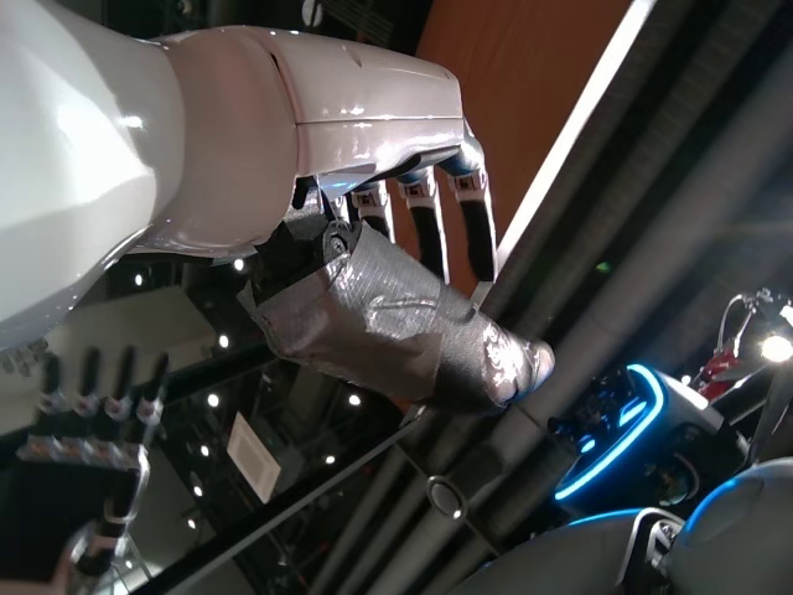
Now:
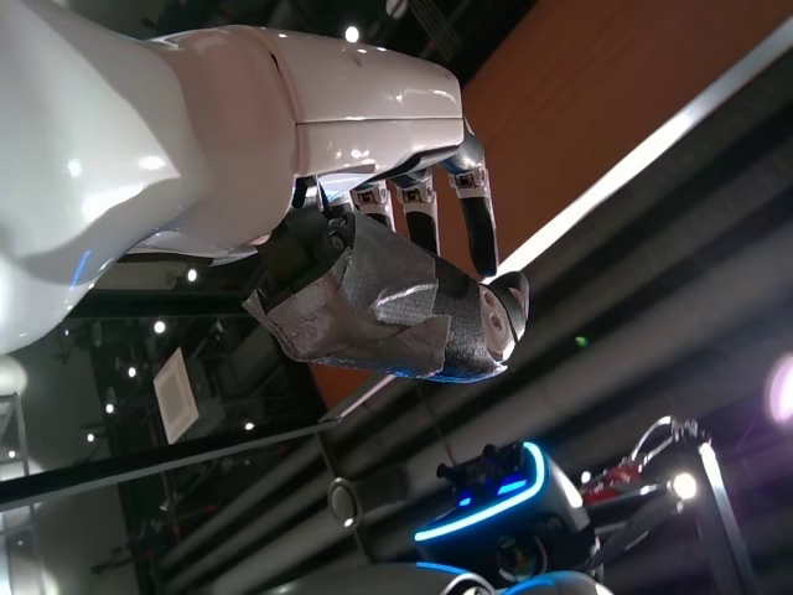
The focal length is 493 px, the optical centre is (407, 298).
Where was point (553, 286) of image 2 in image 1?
[565, 218]
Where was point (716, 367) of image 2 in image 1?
[757, 232]
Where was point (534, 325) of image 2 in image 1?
[559, 264]
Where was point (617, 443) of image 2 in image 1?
[685, 343]
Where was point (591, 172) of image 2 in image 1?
[576, 79]
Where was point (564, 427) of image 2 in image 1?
[628, 347]
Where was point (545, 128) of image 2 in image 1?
[512, 56]
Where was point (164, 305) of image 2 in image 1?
[209, 374]
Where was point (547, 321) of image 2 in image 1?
[572, 253]
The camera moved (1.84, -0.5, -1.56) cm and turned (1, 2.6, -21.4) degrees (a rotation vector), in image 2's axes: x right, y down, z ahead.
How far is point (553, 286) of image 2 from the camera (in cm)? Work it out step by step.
Same point in image 1: (565, 218)
Lens distortion: small
Without the rotation = (565, 218) rotated by (-1, -2.6, 21.4) degrees = (557, 286)
Disparity in x = 557 − 553 = 4 px, too small to triangulate
Depth by eye ≈ 228.9 cm
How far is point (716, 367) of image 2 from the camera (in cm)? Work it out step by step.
Same point in image 1: (757, 232)
Lens distortion: small
Without the rotation = (757, 232) rotated by (-1, -2.6, 21.4) degrees = (723, 366)
Disparity in x = 723 − 716 = 7 px, too small to triangulate
Depth by eye ≈ 187.7 cm
